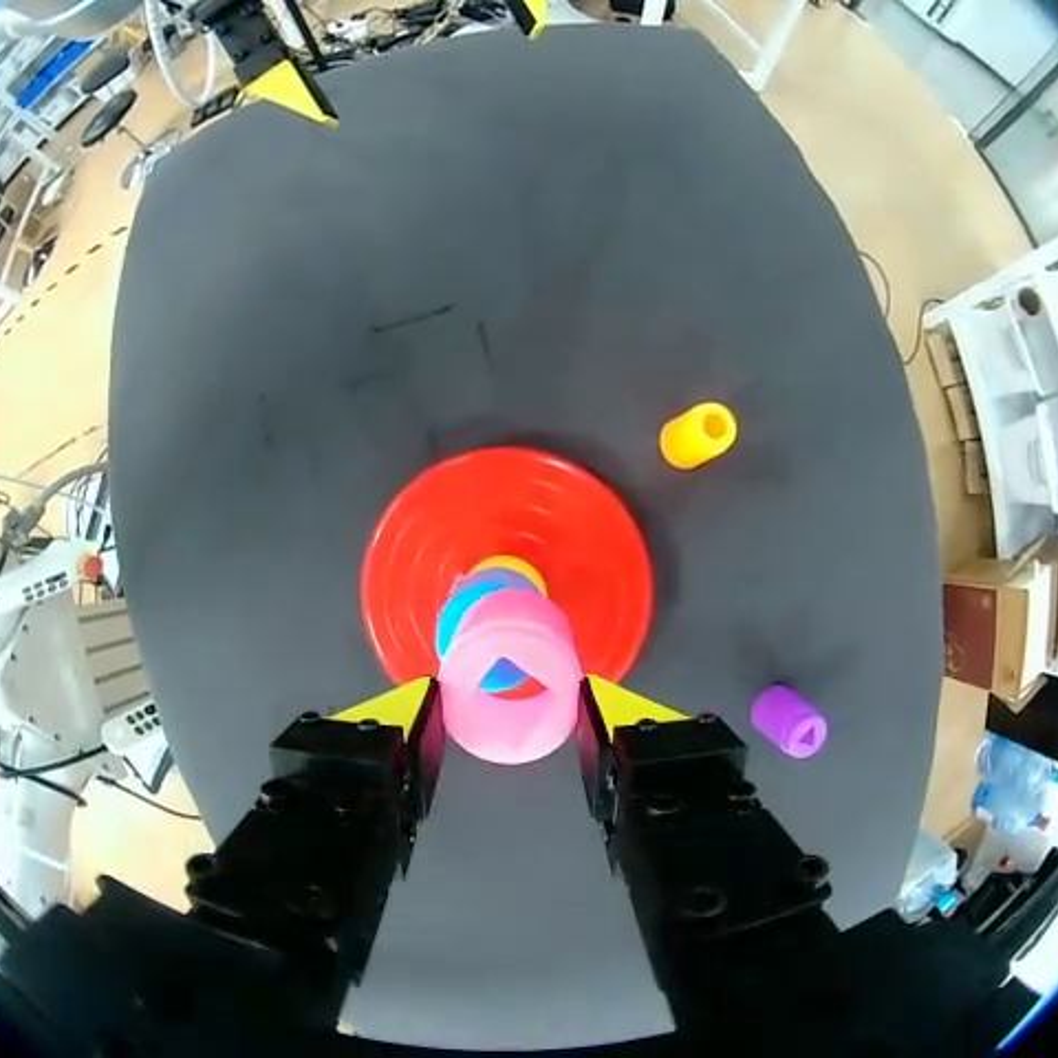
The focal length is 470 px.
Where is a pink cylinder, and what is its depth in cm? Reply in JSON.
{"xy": [510, 627], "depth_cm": 10.9}
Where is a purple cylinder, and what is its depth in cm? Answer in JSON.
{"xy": [794, 726], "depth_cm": 22.9}
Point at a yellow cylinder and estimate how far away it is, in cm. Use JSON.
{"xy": [695, 435], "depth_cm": 23.2}
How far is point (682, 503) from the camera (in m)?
0.28
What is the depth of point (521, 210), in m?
0.28
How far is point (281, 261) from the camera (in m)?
0.28
